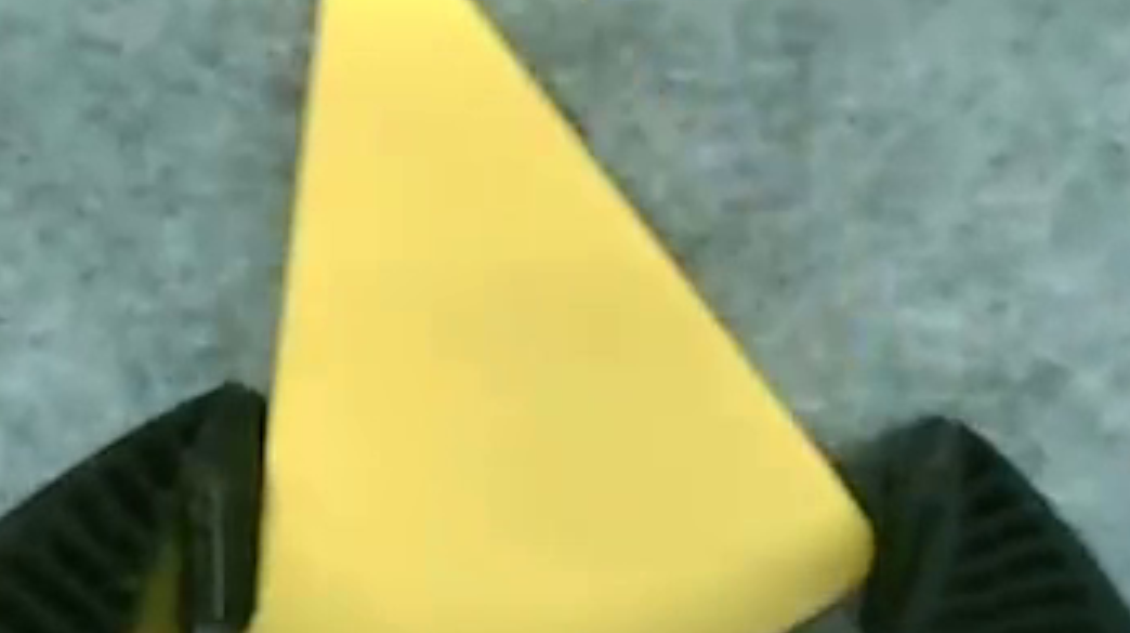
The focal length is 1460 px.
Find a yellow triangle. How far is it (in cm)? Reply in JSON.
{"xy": [547, 511], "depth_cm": 10.9}
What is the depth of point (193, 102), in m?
0.108
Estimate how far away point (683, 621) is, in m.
0.110
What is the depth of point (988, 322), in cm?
11.1
